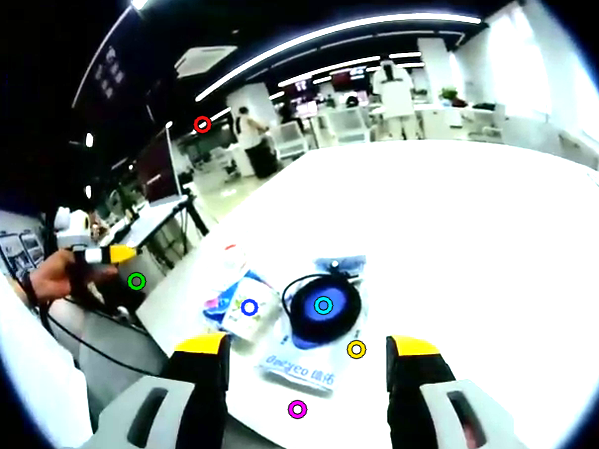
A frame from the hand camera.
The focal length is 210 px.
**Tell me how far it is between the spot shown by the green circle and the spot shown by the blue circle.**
1.444 m.

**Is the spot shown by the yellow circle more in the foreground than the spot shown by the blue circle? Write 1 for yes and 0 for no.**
1

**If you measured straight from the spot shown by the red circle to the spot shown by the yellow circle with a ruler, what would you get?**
5.417 m.

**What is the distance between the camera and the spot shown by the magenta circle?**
0.174 m.

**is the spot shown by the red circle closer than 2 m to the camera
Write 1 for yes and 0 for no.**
0

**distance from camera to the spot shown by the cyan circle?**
0.281 m.

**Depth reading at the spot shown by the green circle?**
1.143 m.

